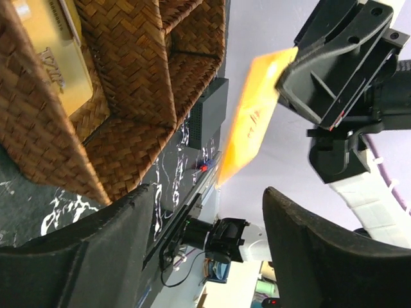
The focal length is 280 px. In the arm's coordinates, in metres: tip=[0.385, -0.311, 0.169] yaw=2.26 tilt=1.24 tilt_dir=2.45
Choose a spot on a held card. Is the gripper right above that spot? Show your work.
Held card: at (252, 122)
Going straight down, the gripper lands at: (68, 153)
Gap right in the picture ~ 0.053 m
Gap up in the picture ~ 0.013 m
Picture right, in the arm's axes = (cos(yaw), sin(yaw)) = (cos(2.26), sin(2.26)) = (-0.636, 0.772)
Picture up, in the arm's axes = (-sin(yaw), cos(yaw)) = (-0.772, -0.636)
Move = gap right * picture right + gap up * picture up = 0.053 * (-0.636, 0.772) + 0.013 * (-0.772, -0.636) = (-0.044, 0.033) m
New position = tip + move = (0.385, -0.311) + (-0.044, 0.033) = (0.341, -0.278) m
Distance to move = sqrt((-0.044)**2 + 0.033**2) = 0.055 m
Lined up (within 0.02 m)? 0.055 >= 0.02, so no
